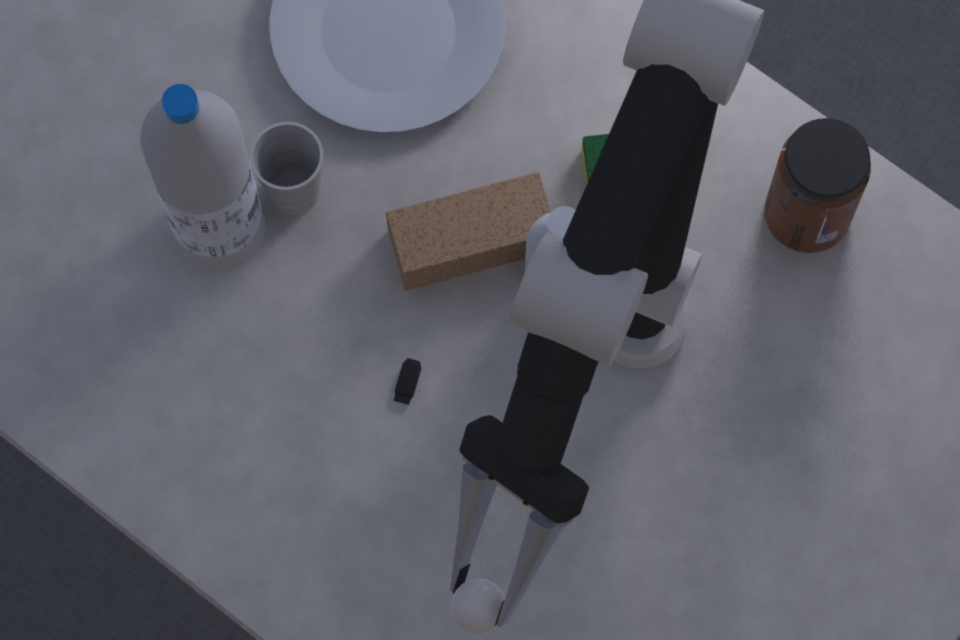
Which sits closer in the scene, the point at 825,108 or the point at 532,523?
the point at 532,523

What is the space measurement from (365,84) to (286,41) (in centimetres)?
8.8

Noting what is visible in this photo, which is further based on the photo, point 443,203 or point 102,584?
point 102,584

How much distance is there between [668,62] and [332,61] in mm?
772

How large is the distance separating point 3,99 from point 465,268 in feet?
1.610

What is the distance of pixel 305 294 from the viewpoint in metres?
2.257

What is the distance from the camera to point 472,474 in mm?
1758

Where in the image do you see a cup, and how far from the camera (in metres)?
(288, 165), 2.282 metres

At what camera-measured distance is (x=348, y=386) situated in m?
2.229

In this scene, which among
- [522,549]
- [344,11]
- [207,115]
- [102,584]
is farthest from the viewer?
[102,584]

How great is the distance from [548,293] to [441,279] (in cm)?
63.2

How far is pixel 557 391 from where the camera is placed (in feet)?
5.483

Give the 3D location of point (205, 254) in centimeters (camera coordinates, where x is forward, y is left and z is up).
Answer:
(222.1, 25.8, 6.2)

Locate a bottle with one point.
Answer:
(203,177)

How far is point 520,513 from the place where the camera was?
7.185 feet

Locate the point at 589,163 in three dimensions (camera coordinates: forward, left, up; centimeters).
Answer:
(226.1, -10.5, 15.0)

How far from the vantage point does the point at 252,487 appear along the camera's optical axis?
219.9 centimetres

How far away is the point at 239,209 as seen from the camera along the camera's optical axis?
214.7 centimetres

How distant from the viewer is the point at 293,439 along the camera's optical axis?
221.3cm
